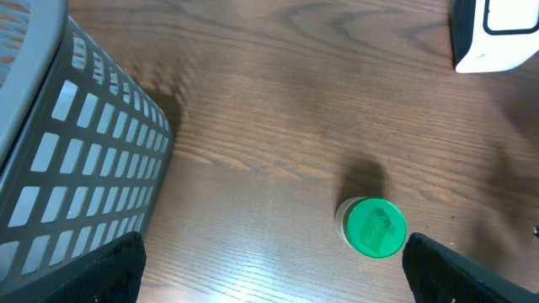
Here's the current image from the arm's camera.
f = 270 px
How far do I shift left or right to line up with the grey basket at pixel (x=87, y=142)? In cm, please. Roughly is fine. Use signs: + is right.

-14

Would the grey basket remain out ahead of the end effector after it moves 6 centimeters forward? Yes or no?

yes

